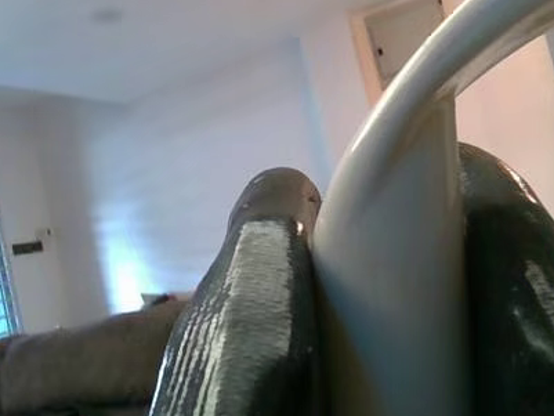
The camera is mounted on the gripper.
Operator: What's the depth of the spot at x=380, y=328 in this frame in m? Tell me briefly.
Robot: It's about 0.066 m away.
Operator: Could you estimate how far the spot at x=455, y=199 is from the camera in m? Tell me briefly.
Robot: I'd say 0.066 m.
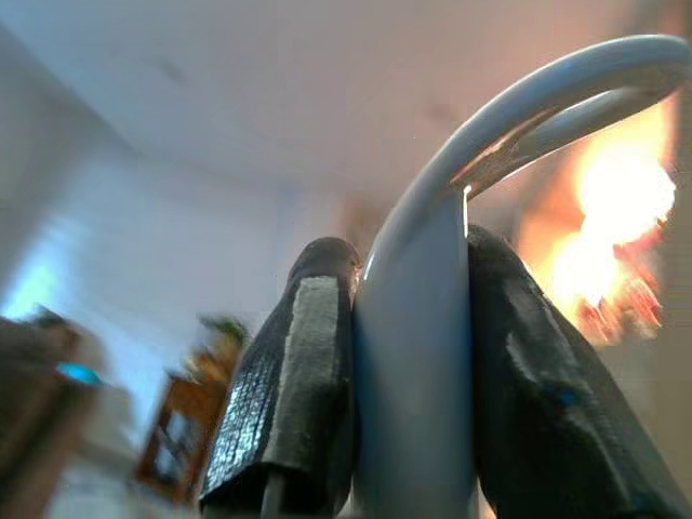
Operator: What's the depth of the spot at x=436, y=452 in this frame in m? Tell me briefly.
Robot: It's about 0.069 m away.
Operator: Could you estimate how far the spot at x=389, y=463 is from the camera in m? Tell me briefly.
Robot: I'd say 0.065 m.
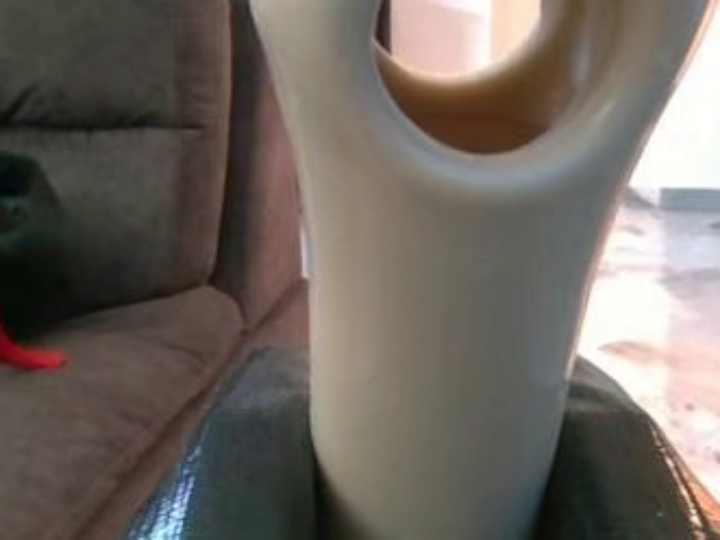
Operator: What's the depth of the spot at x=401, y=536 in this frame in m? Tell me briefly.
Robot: It's about 0.070 m away.
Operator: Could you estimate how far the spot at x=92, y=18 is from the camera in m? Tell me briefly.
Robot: I'd say 0.895 m.
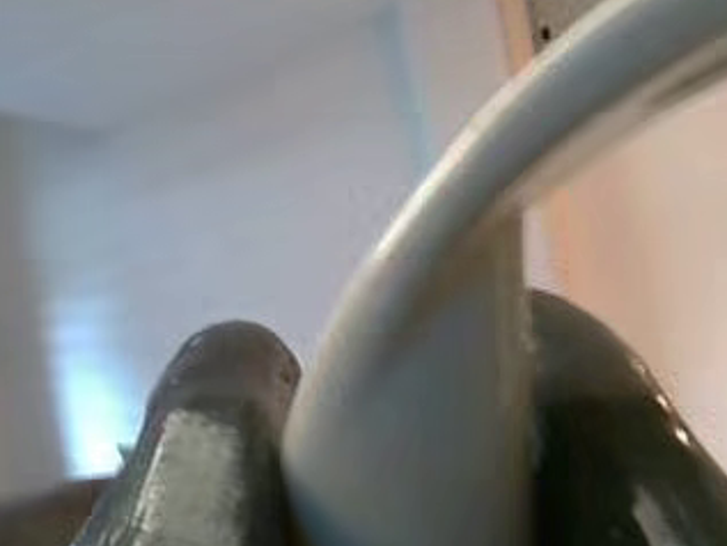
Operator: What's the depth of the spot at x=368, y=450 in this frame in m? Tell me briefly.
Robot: It's about 0.063 m away.
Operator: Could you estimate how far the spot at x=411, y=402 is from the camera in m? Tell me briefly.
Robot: I'd say 0.063 m.
